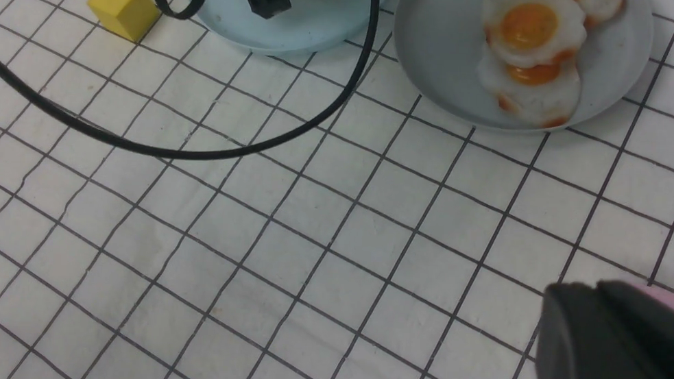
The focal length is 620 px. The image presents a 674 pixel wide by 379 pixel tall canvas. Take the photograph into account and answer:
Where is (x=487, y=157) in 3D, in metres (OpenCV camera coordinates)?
(0.108, -0.023, 0.445)

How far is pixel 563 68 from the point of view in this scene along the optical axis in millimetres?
456

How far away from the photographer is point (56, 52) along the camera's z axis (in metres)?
0.55

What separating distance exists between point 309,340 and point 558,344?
0.33 meters

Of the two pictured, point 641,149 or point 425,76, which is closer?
point 641,149

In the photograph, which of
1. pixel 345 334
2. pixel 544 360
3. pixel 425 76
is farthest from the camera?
pixel 425 76

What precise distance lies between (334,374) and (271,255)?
9.4cm

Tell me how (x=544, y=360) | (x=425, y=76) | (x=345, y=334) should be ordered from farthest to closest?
(x=425, y=76) → (x=345, y=334) → (x=544, y=360)

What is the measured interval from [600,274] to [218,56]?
1.106 feet

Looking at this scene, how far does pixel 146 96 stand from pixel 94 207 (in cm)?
10.1

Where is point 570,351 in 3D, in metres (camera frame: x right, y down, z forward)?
(0.033, 0.023, 0.090)

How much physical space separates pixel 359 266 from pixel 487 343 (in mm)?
96

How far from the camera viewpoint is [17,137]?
0.52m

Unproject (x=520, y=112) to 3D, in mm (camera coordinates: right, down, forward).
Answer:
(132, -56, 447)

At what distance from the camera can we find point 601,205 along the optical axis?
0.42 meters

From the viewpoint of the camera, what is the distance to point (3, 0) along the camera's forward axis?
583 millimetres

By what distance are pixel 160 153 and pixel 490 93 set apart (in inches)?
10.06

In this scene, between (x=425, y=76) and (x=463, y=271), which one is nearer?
(x=463, y=271)

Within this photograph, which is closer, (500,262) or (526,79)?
(500,262)

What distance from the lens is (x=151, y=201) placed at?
471 millimetres

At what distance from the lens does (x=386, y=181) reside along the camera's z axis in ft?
1.48

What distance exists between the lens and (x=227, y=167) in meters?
0.47

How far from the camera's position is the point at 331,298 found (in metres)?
0.42
